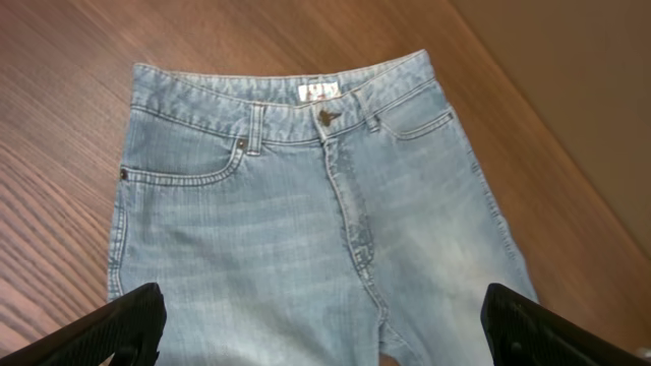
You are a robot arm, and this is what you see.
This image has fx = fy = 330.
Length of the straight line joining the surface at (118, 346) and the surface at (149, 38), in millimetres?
~312 mm

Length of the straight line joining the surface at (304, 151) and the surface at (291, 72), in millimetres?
~88 mm

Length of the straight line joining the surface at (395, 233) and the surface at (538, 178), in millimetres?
~269 mm

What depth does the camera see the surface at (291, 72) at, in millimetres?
~358 mm

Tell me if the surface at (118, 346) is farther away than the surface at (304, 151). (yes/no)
No

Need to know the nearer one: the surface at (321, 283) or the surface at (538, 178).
The surface at (321, 283)

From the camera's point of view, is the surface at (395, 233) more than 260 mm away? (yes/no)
Yes

